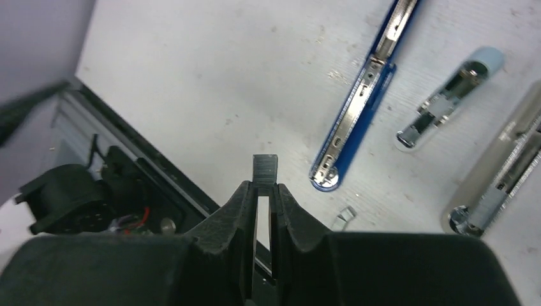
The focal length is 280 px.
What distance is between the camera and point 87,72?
52.2 cm

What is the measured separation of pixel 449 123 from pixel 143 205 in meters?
0.426

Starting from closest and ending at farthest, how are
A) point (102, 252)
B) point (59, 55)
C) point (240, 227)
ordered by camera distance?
point (102, 252)
point (240, 227)
point (59, 55)

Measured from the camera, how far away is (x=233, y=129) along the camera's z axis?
14.71 inches

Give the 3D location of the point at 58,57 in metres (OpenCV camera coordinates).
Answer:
(-0.397, -0.179, 0.517)

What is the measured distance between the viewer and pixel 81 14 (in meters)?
0.505

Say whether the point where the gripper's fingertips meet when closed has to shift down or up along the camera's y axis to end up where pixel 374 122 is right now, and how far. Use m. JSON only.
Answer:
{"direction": "up", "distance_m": 0.050}

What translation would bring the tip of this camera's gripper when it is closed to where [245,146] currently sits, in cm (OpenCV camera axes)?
(-2.7, -2.6, 21.6)

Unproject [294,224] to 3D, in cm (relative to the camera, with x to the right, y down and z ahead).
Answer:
(0.8, 2.2, 8.5)

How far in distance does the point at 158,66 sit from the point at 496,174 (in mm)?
444

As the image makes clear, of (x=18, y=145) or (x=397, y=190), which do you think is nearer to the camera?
(x=397, y=190)

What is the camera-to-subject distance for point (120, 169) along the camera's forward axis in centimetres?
47.5

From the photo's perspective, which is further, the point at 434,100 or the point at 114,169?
the point at 114,169

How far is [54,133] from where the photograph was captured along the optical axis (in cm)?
58.2

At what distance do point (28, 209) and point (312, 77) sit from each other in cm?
36.7

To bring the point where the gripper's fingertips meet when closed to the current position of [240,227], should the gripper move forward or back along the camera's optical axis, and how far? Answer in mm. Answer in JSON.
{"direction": "back", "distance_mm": 66}

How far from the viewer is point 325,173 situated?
0.300 metres

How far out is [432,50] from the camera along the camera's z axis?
263mm

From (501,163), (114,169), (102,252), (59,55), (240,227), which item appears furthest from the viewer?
(59,55)

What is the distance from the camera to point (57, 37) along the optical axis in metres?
0.498

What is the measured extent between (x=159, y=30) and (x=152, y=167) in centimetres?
21.6

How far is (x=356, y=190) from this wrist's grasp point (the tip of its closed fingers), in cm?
18.4

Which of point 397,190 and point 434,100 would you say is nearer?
point 434,100

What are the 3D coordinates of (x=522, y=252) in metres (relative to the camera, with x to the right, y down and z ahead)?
(0.222, 0.088, 0.240)

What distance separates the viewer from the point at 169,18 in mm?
417

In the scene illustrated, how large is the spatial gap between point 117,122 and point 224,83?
247 millimetres
